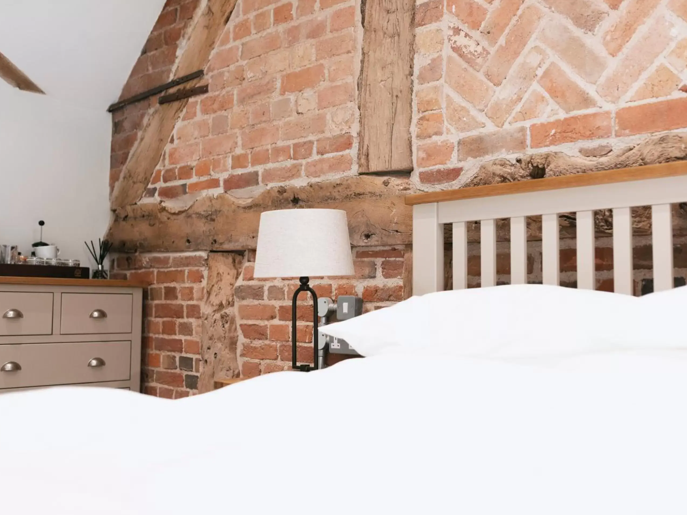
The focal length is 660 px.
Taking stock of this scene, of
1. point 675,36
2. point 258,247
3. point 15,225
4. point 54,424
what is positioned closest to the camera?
point 54,424

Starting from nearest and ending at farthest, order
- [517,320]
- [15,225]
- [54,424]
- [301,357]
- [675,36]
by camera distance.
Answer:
[54,424] → [517,320] → [675,36] → [301,357] → [15,225]

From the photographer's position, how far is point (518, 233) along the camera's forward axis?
1.83 m

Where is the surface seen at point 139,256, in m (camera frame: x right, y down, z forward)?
(-1.04, -0.01, 3.36)

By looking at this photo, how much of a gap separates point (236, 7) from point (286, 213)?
4.51 feet

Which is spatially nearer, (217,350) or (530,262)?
(530,262)

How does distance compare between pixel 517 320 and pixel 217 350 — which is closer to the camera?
pixel 517 320

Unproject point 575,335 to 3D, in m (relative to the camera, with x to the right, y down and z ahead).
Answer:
(0.42, 0.14, 1.19)

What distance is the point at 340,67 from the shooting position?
250cm

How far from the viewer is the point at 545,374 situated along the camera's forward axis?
74 cm

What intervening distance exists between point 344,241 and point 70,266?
1629mm

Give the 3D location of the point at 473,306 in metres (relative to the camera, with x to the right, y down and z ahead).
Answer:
(0.27, 0.10, 1.39)

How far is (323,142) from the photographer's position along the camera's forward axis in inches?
100

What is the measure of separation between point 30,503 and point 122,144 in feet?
10.7

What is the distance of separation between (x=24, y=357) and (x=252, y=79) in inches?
60.6

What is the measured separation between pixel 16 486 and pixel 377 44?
2.11 m

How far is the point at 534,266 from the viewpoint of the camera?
2.01 metres

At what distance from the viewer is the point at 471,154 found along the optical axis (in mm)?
2129

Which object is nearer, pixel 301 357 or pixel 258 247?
pixel 258 247

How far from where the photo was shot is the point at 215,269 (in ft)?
9.67

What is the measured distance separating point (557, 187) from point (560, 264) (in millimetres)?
291

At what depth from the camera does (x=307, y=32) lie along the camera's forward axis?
8.66 feet

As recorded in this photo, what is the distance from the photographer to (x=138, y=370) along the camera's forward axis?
3206mm
